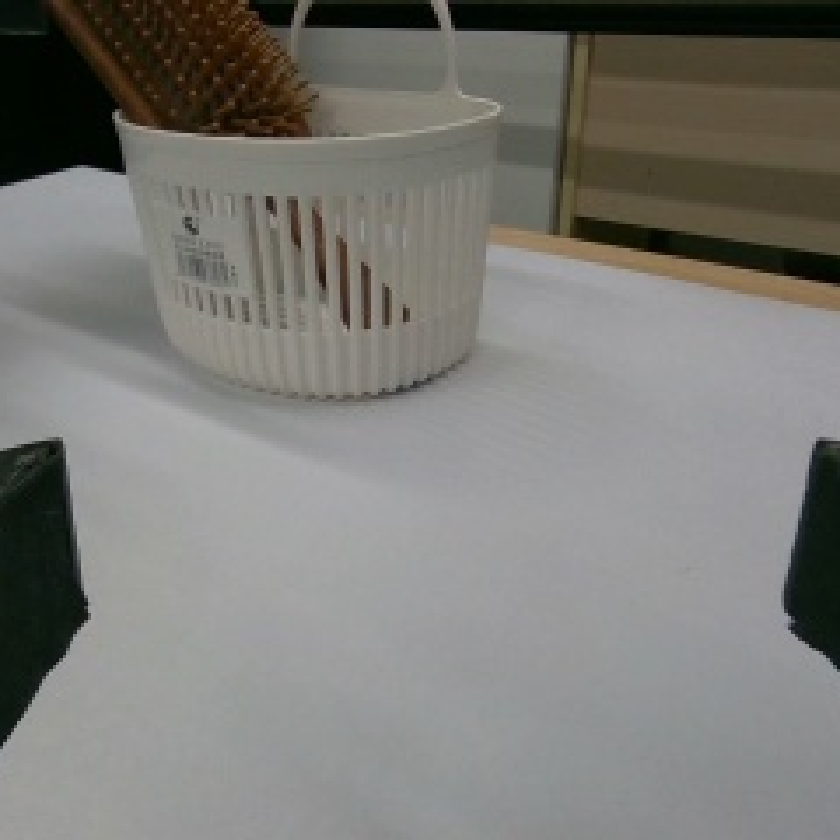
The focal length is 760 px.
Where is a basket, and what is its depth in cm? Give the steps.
Location: (323, 264)
Edge pixels: (155, 288), (491, 169)
Size in the image = √((491 − 155)² + (288 − 169)²) = 356 px
Physical size ≈ 14.3 cm
Depth = focal length × physical size ÷ size in the image = 760 × 14.3 ÷ 356 = 30.5 cm
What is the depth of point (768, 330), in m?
0.35
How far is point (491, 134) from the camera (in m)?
0.28
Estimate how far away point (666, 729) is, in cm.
17.3
